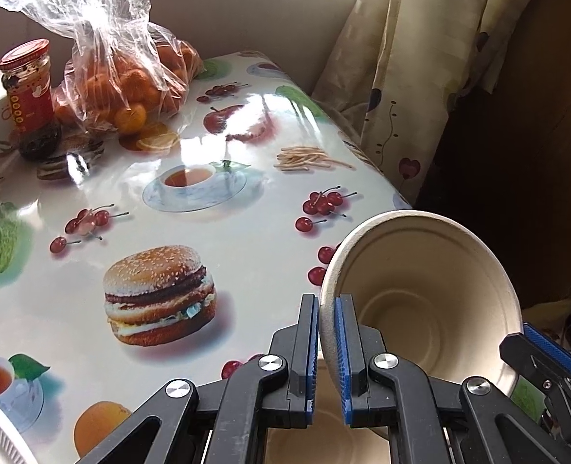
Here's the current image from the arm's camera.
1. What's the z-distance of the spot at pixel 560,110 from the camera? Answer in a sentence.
Its depth is about 0.498 m.
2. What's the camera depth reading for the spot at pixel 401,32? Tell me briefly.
About 0.380 m from the camera.
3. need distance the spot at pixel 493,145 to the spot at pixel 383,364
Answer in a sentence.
The distance is about 0.914 m.
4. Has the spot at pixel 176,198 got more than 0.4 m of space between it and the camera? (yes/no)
no
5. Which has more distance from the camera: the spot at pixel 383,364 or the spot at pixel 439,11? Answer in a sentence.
The spot at pixel 439,11 lies farther out.
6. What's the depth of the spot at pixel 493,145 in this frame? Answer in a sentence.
It's about 0.708 m away.
